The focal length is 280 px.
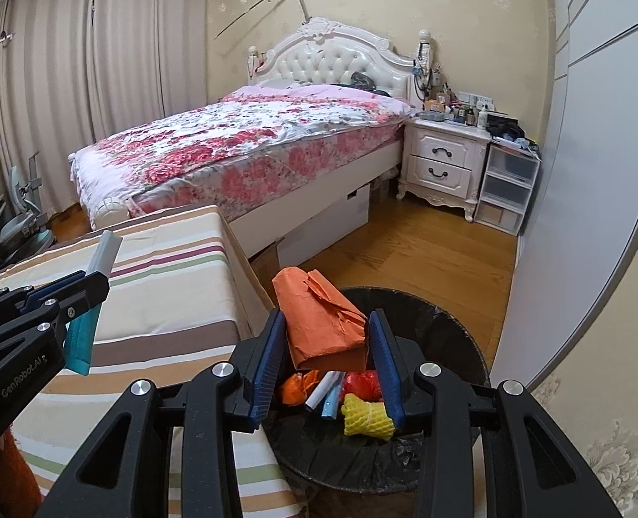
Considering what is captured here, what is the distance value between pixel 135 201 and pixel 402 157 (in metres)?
1.60

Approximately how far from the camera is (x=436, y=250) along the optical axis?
4.462 ft

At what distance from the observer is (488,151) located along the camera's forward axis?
1316mm

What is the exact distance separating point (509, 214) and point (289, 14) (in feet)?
8.34

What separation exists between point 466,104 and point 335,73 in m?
1.06

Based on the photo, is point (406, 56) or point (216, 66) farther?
point (216, 66)

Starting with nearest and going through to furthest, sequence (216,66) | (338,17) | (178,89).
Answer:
(338,17) < (178,89) < (216,66)

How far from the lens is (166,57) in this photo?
2.05m

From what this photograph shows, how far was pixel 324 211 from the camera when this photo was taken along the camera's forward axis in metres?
1.26

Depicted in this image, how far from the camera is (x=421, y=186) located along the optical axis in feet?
5.41

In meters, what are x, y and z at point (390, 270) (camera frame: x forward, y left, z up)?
(1.255, -0.326, -0.054)

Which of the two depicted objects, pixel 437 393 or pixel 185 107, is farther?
pixel 185 107

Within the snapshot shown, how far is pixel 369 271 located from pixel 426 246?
1.252 feet

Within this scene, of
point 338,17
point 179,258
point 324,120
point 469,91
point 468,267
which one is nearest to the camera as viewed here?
point 179,258

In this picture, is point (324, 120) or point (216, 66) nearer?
point (324, 120)

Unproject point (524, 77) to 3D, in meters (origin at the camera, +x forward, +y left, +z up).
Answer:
(1.165, -1.344, 1.175)

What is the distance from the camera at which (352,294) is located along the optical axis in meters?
0.38

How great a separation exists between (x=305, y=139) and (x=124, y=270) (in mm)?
809

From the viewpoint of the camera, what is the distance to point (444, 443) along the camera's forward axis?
0.05 metres

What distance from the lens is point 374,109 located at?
1296 millimetres

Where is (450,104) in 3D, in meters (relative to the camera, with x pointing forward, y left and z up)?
(1.511, -0.874, 1.026)

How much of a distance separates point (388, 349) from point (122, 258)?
1.272ft

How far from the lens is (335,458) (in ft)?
0.71
